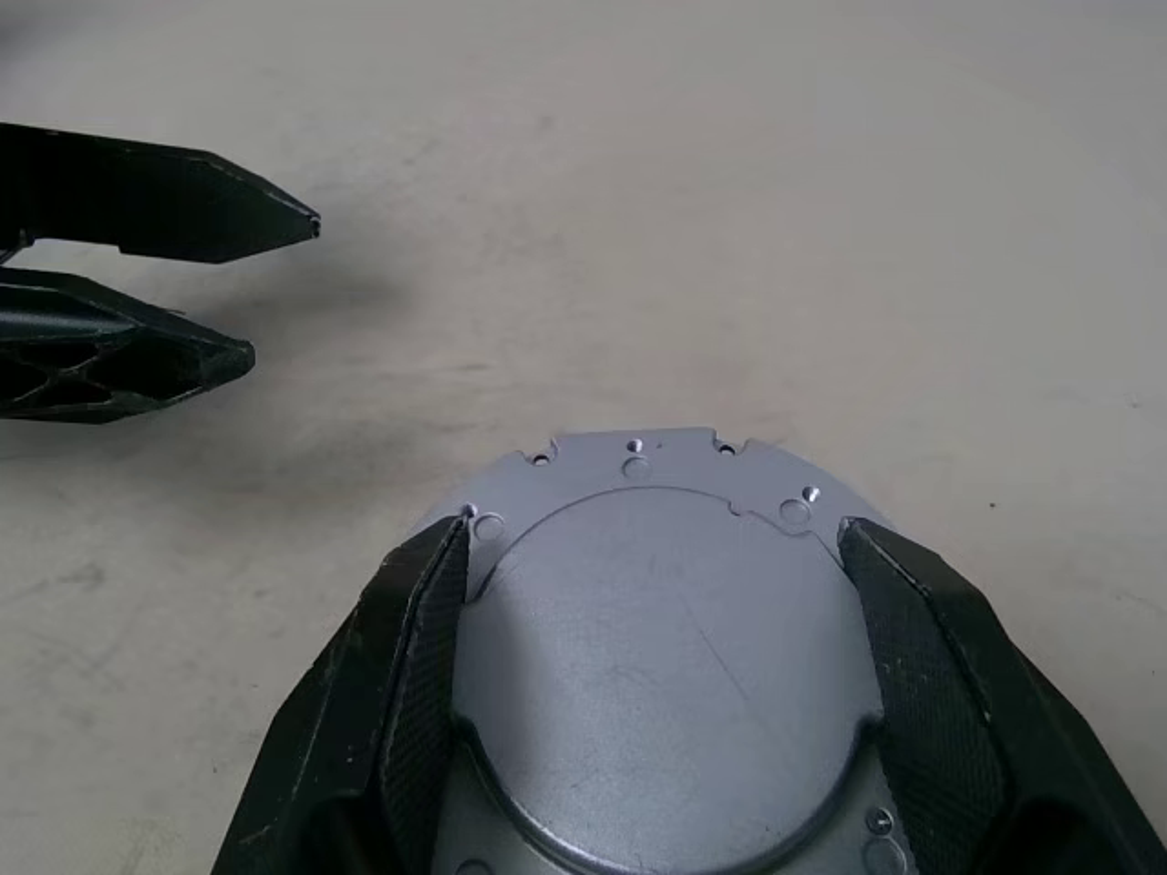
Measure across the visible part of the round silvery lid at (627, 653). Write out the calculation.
Physical size ~ 5.3 cm
Edge pixels: (457, 659), (867, 646)
Size in the image = sqrt((867 - 457)**2 + (659 - 646)**2) = 410 px
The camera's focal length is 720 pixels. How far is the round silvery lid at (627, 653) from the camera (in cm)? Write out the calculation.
Depth = focal length * physical size / size in the image = 720 * 5.3 / 410 = 9.3 cm
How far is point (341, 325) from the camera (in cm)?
18.4
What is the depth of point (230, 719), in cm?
11.4
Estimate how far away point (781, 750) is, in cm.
8.4
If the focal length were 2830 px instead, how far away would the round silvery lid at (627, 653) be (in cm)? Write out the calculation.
Depth = focal length * physical size / size in the image = 2830 * 5.3 / 410 = 36.6 cm
